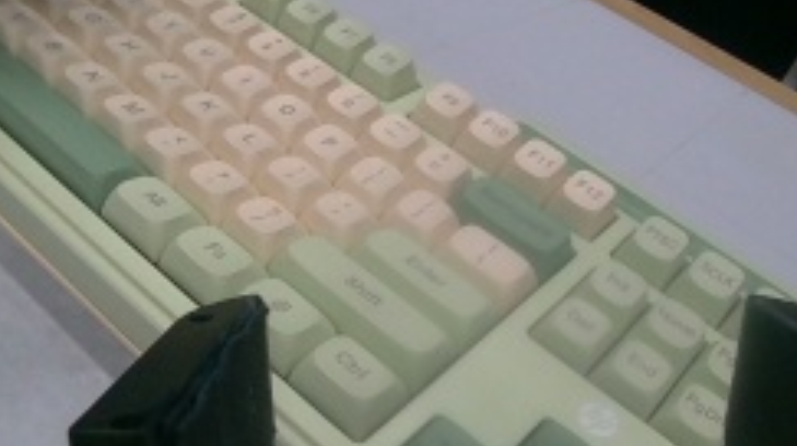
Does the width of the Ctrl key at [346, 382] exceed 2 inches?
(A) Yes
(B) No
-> (B) No
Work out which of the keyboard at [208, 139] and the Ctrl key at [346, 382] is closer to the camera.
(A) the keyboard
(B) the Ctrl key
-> (B) the Ctrl key
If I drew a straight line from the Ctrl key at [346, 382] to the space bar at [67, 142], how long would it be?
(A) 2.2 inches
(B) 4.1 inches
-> (B) 4.1 inches
